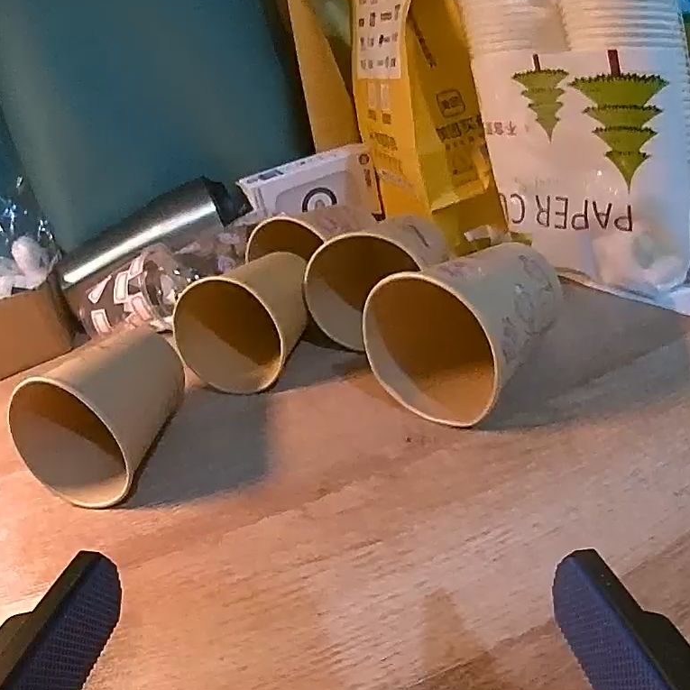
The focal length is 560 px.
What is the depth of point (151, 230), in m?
0.426
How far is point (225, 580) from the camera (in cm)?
20.6
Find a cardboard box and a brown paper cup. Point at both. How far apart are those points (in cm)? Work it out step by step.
Cardboard box: pixel (31, 328), depth ≈ 41.0 cm
Brown paper cup: pixel (446, 332), depth ≈ 26.8 cm
Difference across the image ≈ 30.8 cm
Depth difference = 41.0 − 26.8 = 14.2 cm
Total distance = √(difference across the image² + depth difference²) = √(30.8² + 14.2²) = 33.9 cm
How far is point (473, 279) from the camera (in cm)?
22.0
